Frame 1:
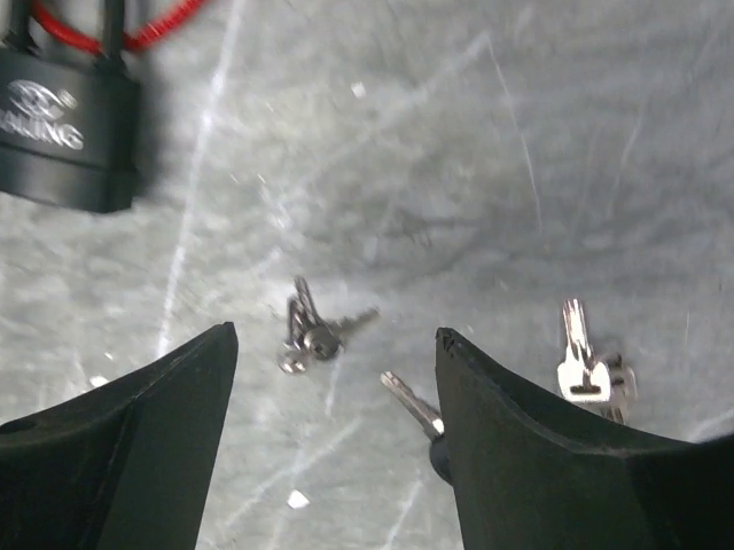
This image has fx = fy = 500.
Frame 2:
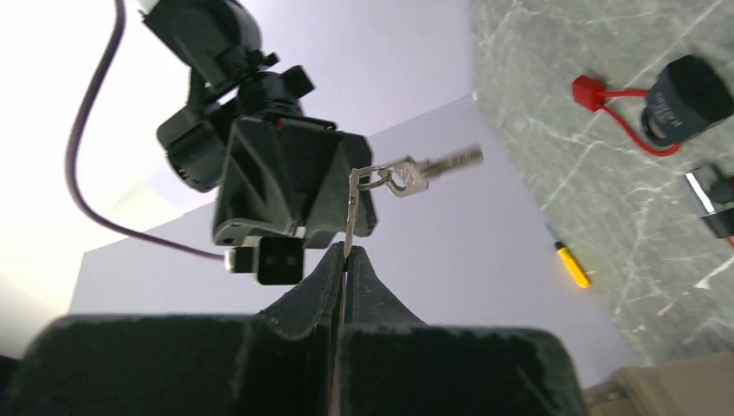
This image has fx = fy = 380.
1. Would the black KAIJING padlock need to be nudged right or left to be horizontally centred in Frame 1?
Right.
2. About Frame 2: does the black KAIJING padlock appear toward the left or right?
Right.
